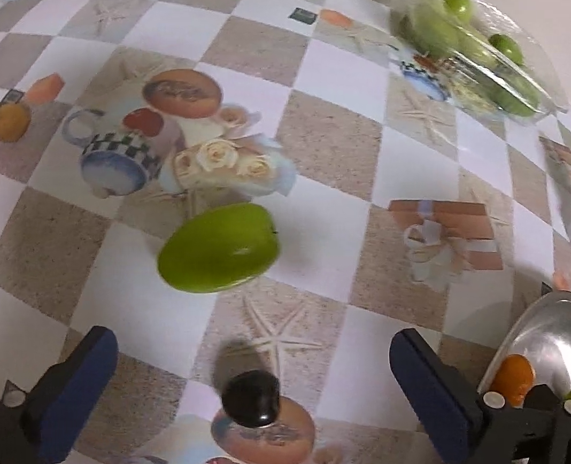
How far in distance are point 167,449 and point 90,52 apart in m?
0.265

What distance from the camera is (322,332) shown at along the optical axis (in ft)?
0.542

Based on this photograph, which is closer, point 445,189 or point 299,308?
point 299,308

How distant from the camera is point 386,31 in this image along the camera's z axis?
260mm

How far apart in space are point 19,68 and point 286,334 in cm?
27.5

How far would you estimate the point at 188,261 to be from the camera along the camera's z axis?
0.132 metres

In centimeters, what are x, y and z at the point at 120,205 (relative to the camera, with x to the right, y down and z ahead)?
(-8.9, -1.4, 16.1)

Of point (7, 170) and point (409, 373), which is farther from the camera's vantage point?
point (7, 170)

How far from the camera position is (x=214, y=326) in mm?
154

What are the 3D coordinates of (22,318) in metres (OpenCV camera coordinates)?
(-0.139, 0.047, 0.129)

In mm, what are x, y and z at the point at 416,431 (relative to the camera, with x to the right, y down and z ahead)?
(81, 116, 158)

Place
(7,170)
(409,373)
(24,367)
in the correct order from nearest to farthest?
(409,373), (24,367), (7,170)

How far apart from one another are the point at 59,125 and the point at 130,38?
90 millimetres

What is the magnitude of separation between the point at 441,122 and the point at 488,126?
66 mm

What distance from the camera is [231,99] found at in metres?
0.195

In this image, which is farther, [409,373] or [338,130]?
[338,130]

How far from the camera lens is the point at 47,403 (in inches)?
2.16

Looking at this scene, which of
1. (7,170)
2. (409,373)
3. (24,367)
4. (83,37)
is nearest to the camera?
(409,373)

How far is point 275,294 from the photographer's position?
16.6cm

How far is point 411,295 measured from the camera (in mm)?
182

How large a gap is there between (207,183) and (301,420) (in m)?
0.137

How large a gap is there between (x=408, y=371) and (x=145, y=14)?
0.292 metres

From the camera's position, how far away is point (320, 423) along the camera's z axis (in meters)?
0.150
